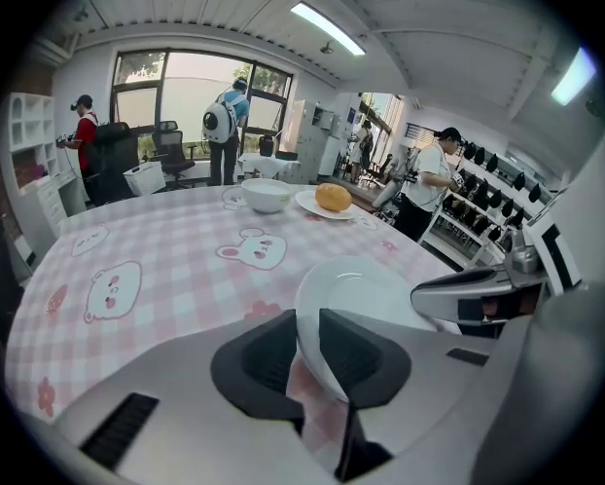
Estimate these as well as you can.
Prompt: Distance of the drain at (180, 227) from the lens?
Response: This photo doesn't show any drain.

Prompt: What distance separates the spot at pixel (217, 280) from the white plate at (370, 288)?
Response: 0.16 m.

